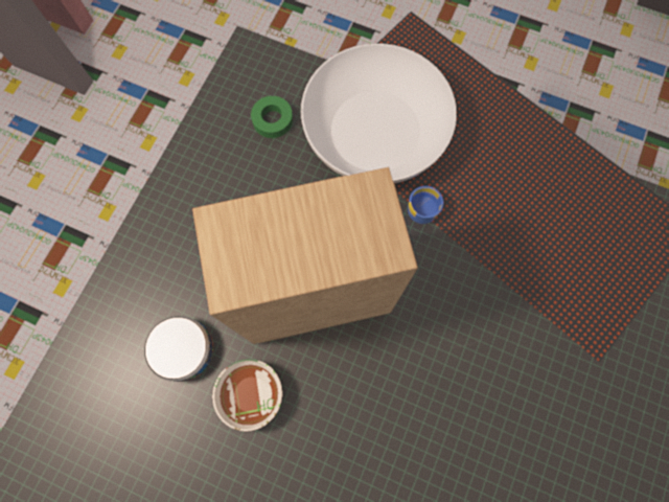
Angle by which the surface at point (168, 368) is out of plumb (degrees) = 90
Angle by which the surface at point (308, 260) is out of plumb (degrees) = 90
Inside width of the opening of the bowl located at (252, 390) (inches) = 3
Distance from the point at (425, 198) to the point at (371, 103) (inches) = 7
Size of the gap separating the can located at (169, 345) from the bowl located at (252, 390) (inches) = 1
